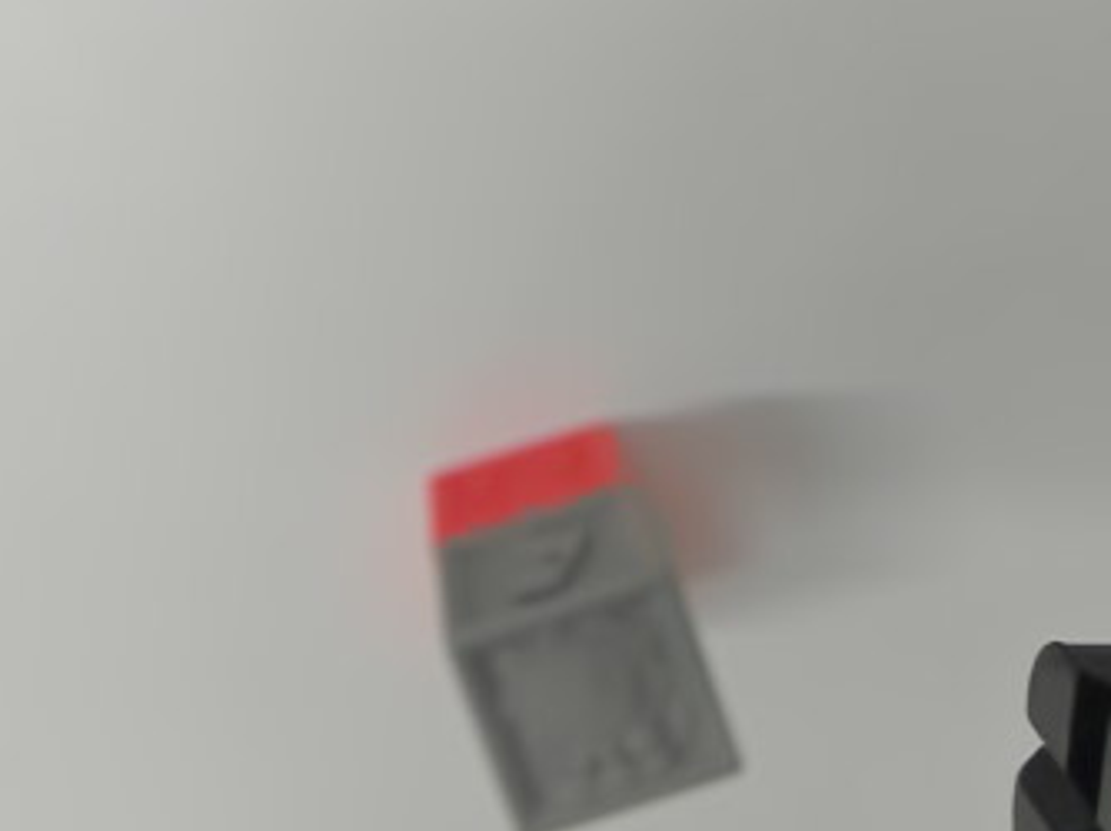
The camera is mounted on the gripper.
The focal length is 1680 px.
The grey moulded cube @ (560,603) is roughly five centimetres across.
In camera coordinates, the grey moulded cube @ (560,603) has a depth of thirty-eight centimetres.
